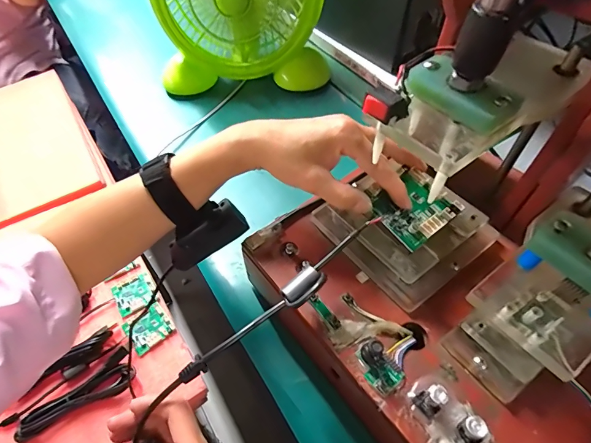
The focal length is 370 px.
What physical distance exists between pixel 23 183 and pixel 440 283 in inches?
42.90

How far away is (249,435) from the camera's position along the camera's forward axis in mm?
999

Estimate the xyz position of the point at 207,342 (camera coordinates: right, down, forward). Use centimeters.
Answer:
(-26.9, 36.5, 110.7)

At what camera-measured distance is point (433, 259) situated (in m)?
0.282

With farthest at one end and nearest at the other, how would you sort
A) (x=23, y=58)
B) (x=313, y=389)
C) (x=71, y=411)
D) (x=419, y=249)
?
1. (x=23, y=58)
2. (x=71, y=411)
3. (x=313, y=389)
4. (x=419, y=249)

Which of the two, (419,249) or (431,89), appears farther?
(419,249)

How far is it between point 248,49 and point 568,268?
55.3cm

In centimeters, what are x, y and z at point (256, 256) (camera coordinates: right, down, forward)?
(-3.3, 2.9, 31.2)

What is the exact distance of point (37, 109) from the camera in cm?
84.6

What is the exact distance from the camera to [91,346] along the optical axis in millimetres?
481

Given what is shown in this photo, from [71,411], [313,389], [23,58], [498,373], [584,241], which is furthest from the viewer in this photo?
[23,58]

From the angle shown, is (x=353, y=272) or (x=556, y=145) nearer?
(x=556, y=145)

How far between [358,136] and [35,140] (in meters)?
0.928

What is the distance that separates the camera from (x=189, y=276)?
1.215 m

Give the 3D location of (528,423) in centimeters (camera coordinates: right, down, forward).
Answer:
(14.1, 12.4, 24.2)

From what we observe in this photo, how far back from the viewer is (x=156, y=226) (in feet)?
0.965

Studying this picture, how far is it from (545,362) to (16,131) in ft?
3.513

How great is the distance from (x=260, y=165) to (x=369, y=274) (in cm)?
12.1

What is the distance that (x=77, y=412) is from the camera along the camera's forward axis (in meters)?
0.449

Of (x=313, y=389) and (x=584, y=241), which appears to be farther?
(x=313, y=389)

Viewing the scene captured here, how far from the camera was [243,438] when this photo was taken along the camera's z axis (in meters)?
1.002

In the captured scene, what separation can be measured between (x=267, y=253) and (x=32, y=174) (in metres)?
0.932

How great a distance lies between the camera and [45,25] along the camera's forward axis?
102.7 cm
